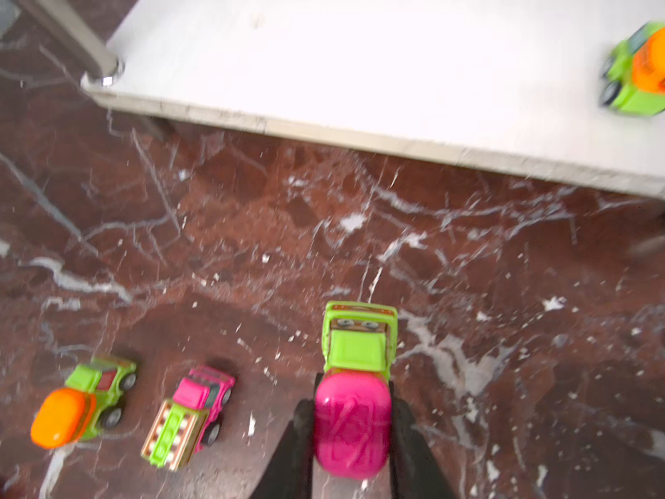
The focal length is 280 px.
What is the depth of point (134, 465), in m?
0.192
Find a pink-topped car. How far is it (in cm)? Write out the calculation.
Position in the image: (185, 430)
Edge pixels: (161, 406), (218, 432)
Size in pixels = √((218 - 161)² + (432 - 406)²) = 63 px
Real size ≈ 4.0 cm
Distance = focal length × real size / size in pixels = 280 × 4.0 / 63 = 17.8 cm
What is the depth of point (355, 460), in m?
0.082
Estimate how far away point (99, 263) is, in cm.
24.9
